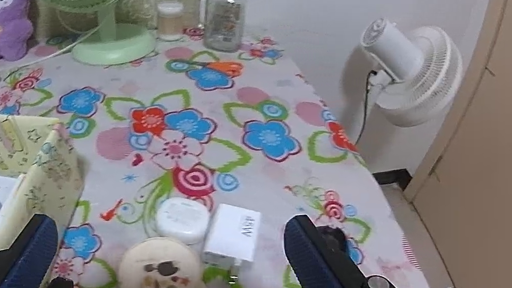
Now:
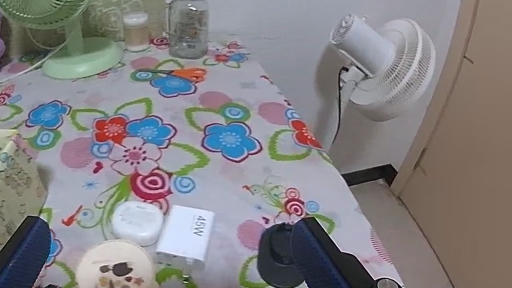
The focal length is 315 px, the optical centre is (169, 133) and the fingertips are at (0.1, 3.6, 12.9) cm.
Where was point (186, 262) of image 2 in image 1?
[233, 263]
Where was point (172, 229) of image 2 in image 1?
[220, 229]
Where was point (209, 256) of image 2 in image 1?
[256, 257]
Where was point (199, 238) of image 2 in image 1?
[247, 239]
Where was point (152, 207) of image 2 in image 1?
[198, 204]
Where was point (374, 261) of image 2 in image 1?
[405, 268]
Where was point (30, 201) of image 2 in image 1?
[68, 193]
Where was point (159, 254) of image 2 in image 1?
[207, 253]
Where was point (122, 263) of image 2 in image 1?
[168, 262]
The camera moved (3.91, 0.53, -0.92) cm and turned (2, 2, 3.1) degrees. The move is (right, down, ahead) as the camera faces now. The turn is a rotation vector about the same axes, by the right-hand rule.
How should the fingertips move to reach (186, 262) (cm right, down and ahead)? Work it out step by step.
Same point in image 1: (233, 263)
Lens distortion: too large to triangulate
Estimated depth ~ 26.1 cm
Right of the camera ~ 1.4 cm
Down from the camera ~ 11.4 cm
Offset = (right, down, depth) - fingertips = (1.4, 11.4, 26.1) - (0.1, 3.6, 12.9) = (1.3, 7.8, 13.2) cm
Would the fingertips close on that exact spot? no
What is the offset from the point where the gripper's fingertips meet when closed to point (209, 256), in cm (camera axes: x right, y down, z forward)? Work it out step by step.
Same point in image 1: (256, 257)
Lens distortion: too large to triangulate
Estimated depth ~ 28.2 cm
Right of the camera ~ 3.8 cm
Down from the camera ~ 11.8 cm
Offset = (right, down, depth) - fingertips = (3.8, 11.8, 28.2) - (0.1, 3.6, 12.9) = (3.7, 8.2, 15.3) cm
Would the fingertips close on that exact spot? no
